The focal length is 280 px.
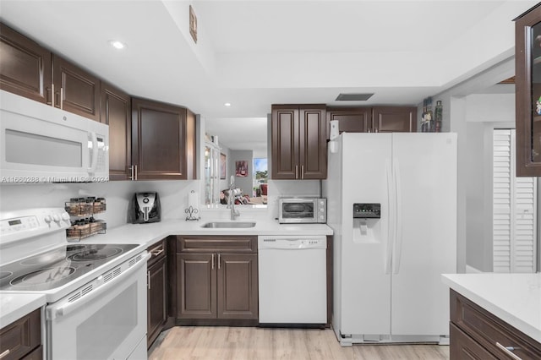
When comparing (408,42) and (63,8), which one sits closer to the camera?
(63,8)

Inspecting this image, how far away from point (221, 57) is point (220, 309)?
2203 mm

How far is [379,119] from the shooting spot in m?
2.80

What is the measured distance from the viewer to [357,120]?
2.81m

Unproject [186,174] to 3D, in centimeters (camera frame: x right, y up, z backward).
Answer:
(-86, 6, -281)

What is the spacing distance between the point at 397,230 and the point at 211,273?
5.32 feet

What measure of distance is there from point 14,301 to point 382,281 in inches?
88.4

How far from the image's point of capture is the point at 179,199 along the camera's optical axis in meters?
3.17

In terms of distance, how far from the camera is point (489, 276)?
1315 millimetres

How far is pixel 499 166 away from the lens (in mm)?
3260

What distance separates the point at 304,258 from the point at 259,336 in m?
0.77

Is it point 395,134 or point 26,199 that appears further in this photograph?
point 395,134

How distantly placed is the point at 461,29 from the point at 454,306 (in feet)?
6.22

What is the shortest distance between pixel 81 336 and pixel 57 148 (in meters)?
0.95

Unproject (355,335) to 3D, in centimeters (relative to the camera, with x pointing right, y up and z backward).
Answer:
(70, -128, -225)

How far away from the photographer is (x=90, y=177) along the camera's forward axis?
1.72 m

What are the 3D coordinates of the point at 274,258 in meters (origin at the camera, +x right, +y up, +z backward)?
(0.03, -0.69, -2.44)

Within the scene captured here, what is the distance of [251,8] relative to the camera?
1.72m

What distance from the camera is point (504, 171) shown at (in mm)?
3258

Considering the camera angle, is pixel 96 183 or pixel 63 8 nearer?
pixel 63 8

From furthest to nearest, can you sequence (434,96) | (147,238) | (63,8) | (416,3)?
(434,96)
(147,238)
(416,3)
(63,8)

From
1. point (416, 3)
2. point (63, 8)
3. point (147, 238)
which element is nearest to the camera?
point (63, 8)

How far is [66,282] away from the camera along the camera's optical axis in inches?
48.4
